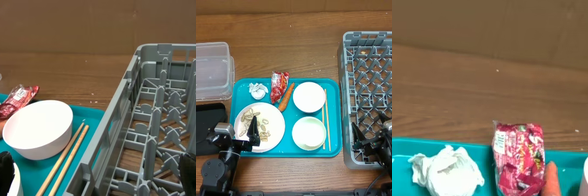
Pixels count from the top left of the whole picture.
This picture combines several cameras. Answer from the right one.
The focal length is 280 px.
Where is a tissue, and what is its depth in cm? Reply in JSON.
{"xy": [448, 178], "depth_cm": 27.8}
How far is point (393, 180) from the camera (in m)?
0.29
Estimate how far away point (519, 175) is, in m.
0.30
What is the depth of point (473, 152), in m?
0.35
